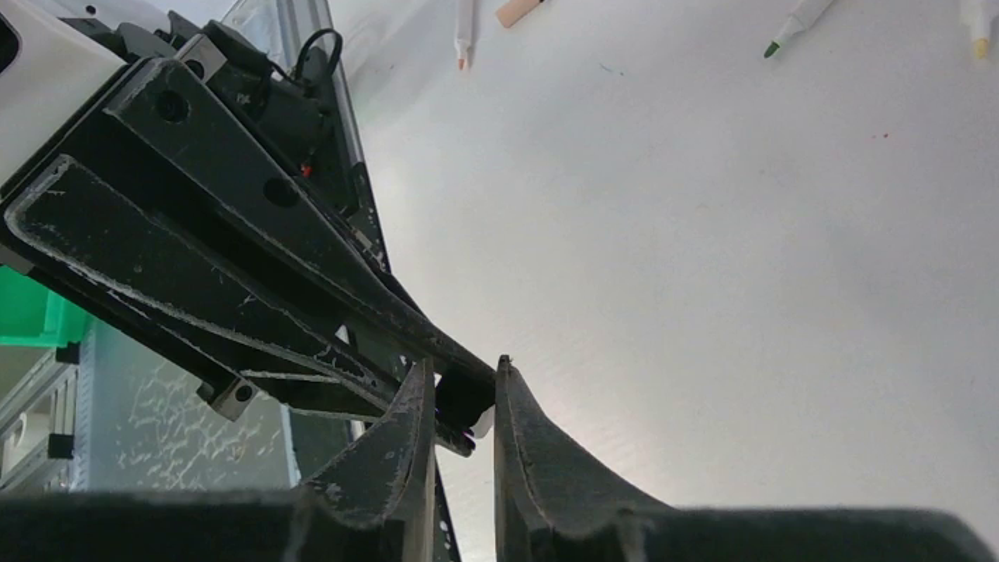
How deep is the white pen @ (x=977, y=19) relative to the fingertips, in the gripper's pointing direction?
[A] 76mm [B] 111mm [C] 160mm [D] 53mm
C
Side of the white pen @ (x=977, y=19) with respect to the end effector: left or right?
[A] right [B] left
A
